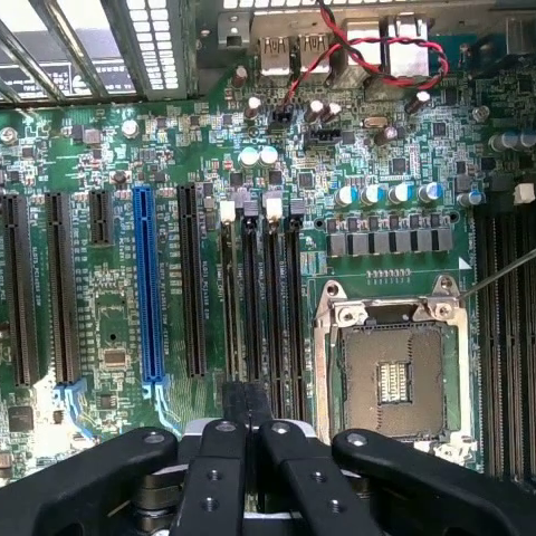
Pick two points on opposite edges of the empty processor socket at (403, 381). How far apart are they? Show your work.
True size: about 4.9 cm
Endpoints: (344, 383), (441, 380)
Size in the image = sqrt((441 - 344)^2 + (383 - 380)^2) = 97 px
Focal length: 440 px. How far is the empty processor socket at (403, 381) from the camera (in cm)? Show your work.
Distance from the camera = focal length * true size / size in the image = 440 * 4.9 / 97 = 22.2 cm
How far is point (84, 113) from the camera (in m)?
0.211
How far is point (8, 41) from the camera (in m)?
0.154
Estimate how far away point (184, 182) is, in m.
0.213
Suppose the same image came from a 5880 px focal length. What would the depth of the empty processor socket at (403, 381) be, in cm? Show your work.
Distance from the camera = focal length * true size / size in the image = 5880 * 4.9 / 97 = 297.0 cm
